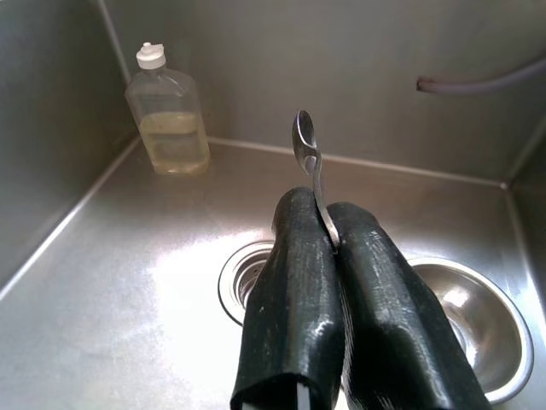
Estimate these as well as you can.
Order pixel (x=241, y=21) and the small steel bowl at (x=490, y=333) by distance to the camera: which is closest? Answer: the small steel bowl at (x=490, y=333)
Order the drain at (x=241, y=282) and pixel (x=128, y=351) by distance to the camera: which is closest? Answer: pixel (x=128, y=351)
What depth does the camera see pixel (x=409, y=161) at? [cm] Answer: roughly 44.0 cm
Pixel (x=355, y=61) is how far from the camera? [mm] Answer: roughly 370 mm
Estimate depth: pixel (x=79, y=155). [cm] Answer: roughly 41.4 cm
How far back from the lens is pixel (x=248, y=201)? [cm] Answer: roughly 43.1 cm
